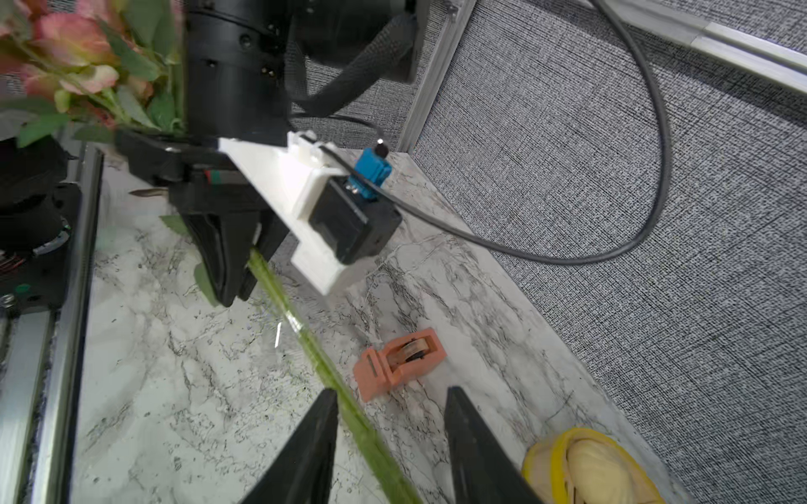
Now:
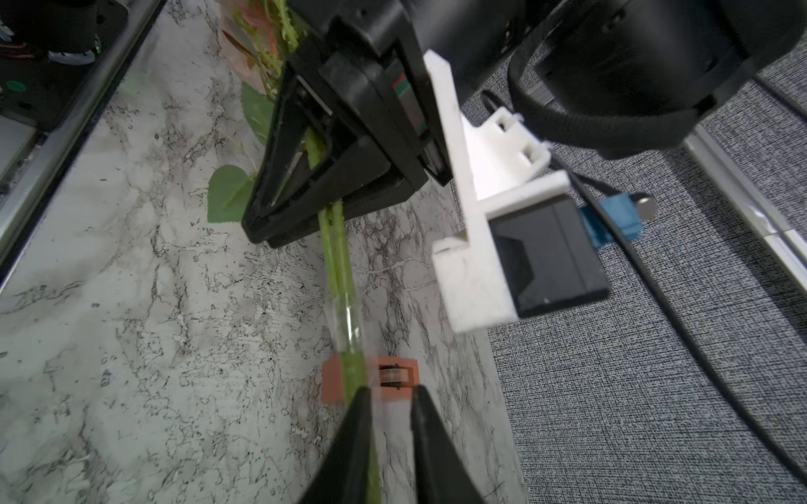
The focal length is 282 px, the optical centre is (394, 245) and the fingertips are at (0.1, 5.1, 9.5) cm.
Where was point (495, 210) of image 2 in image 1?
[301, 212]
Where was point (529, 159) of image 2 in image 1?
[315, 157]
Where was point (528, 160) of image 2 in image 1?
[315, 158]
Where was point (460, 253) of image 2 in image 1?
[300, 249]
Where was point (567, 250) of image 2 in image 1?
[349, 210]
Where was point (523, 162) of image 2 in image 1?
[314, 160]
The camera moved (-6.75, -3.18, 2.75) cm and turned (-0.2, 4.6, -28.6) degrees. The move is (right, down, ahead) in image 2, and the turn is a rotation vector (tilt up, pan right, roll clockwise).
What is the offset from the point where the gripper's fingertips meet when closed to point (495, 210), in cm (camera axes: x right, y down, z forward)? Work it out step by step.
Match in image 1: (301, 212)
Lens distortion: small
With the camera's turn undone = (301, 212) rotated by (0.2, -4.6, 28.6) degrees = (305, 163)
Parallax in x = 305 − 495 = -190 px
Pixels from centre = 305 − 394 = -89 px
Depth = (focal length × move right − pixels from centre × move ahead) / parallax = (282 × (-6.75) − (-89) × 2.75) / (-190) = (-1903.5 − (-244.75)) / (-190) = -1658.75 / (-190) = 8.7 cm
Right of the camera = (x − centre x) × depth / focal length = (495 − 394) × 8.7 / 282 = 3.1 cm
Down from the camera = (y − centre y) × depth / focal length = (210 − 245) × 8.7 / 282 = -1.1 cm
Offset = (right, down, depth) − fingertips = (3.1, -1.1, 8.7) − (0.1, 5.1, 9.5) = (3.0, -6.2, -0.8) cm
Between the fingers? no
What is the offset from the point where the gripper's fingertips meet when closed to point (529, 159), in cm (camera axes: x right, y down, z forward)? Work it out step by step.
Match in image 1: (315, 157)
Lens distortion: small
With the camera's turn undone = (315, 157) rotated by (0.2, -4.6, 28.6) degrees = (345, 121)
Parallax in x = 345 − 529 = -184 px
Pixels from centre = 345 − 394 = -49 px
Depth = (focal length × move right − pixels from centre × move ahead) / parallax = (282 × (-6.75) − (-49) × 2.75) / (-184) = (-1903.5 − (-134.75)) / (-184) = -1768.75 / (-184) = 9.6 cm
Right of the camera ≈ 4.6 cm
Down from the camera ≈ -2.7 cm
Offset = (right, down, depth) − fingertips = (4.6, -2.7, 9.6) − (0.1, 5.1, 9.5) = (4.5, -7.8, 0.1) cm
Between the fingers? no
